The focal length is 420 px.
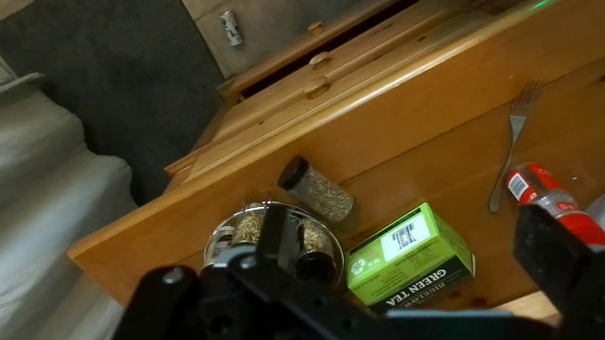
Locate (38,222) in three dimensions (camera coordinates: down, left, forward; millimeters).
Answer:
(147, 735, 1222)

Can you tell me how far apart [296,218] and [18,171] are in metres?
1.093

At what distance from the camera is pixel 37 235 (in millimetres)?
1192

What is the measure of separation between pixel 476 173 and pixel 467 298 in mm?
217

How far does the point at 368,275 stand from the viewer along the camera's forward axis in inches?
20.66

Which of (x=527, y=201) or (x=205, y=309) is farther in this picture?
(x=527, y=201)

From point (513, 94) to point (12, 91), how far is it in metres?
1.449

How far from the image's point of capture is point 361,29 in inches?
39.07

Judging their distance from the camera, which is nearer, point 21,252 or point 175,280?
point 175,280

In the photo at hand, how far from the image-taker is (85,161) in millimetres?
1510

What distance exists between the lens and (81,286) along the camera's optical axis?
1.253 meters

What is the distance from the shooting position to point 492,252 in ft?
1.904

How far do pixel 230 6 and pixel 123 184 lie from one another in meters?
0.730

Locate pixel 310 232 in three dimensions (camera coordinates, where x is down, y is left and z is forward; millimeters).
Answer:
(76, -10, 514)

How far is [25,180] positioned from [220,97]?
0.609 m

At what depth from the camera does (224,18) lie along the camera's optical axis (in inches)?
53.05

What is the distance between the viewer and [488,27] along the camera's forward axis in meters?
0.447

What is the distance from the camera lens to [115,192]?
1495mm

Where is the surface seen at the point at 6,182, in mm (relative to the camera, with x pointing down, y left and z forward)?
(35, 813, 1208)

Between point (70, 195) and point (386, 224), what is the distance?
1.137 metres

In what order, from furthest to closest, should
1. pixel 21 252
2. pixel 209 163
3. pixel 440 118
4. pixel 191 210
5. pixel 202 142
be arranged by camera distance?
pixel 21 252, pixel 202 142, pixel 209 163, pixel 191 210, pixel 440 118

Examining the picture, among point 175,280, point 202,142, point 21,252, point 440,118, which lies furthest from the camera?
point 21,252
